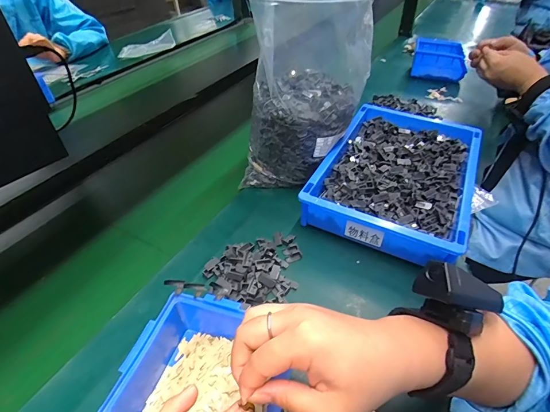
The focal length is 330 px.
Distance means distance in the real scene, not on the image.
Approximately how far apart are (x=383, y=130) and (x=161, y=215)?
454 millimetres

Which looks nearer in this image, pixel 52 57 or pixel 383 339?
pixel 383 339

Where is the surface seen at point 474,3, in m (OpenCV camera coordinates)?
(0.956, -0.972, 1.584)

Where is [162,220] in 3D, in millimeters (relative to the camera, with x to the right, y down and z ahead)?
(-221, 28, 647)

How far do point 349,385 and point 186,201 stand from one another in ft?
1.70

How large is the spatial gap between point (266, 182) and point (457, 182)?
0.971 feet

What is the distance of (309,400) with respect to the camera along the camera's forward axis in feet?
0.71

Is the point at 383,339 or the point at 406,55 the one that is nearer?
the point at 383,339

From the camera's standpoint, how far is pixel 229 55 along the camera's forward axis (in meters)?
1.18

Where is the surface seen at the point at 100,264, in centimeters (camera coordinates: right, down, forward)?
(-25.1, 8.4, 47.5)

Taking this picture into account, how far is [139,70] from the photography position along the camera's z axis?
106.8 centimetres

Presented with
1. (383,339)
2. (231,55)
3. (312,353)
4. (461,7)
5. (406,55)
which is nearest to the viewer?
(312,353)

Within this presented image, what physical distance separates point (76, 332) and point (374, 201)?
0.42 m

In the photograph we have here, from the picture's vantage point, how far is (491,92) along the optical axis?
0.76 meters

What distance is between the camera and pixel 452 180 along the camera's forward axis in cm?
50.5

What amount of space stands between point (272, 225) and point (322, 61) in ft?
0.95

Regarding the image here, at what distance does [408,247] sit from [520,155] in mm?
474

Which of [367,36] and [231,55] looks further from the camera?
[231,55]

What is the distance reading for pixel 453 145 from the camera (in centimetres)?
57.2

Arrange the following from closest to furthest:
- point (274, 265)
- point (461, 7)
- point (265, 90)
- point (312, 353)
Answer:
point (312, 353)
point (274, 265)
point (265, 90)
point (461, 7)

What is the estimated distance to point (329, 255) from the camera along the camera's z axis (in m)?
0.46

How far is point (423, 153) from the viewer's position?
551 millimetres

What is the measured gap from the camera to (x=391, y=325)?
0.837 feet
